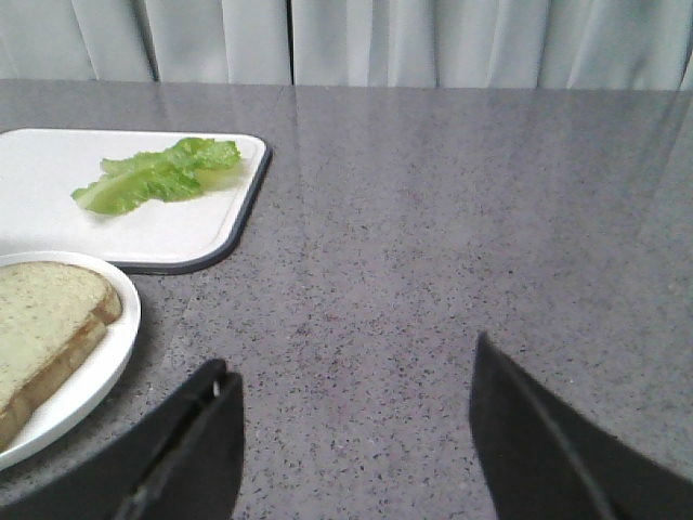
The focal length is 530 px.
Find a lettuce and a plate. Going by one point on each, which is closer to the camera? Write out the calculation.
Lettuce: pixel (196, 167), depth ≈ 49.9 cm
Plate: pixel (94, 378), depth ≈ 31.7 cm
Comparison: 31.7 < 49.9
Answer: plate
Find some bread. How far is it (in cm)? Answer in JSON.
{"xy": [59, 306], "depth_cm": 34.7}
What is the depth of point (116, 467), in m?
0.074
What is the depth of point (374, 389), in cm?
32.0
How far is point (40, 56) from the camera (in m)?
0.752
